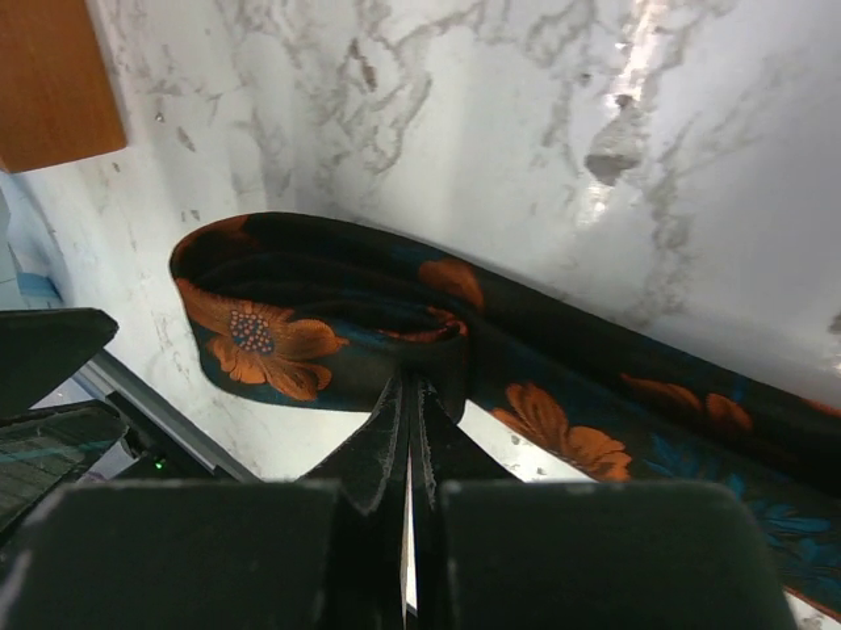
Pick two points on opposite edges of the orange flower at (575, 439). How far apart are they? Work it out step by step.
Physical size ≈ 3.4 cm
Endpoints: (508, 397), (628, 473)
Size in the image = √((628 − 508)² + (473 − 397)²) = 142 px
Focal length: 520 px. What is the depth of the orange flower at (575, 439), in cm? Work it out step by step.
Depth = focal length × physical size ÷ size in the image = 520 × 3.4 ÷ 142 = 12.5 cm
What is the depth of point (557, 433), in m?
0.128
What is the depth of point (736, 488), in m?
0.103
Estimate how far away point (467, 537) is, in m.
0.032
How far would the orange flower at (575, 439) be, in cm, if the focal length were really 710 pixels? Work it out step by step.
Depth = focal length × physical size ÷ size in the image = 710 × 3.4 ÷ 142 = 17.0 cm
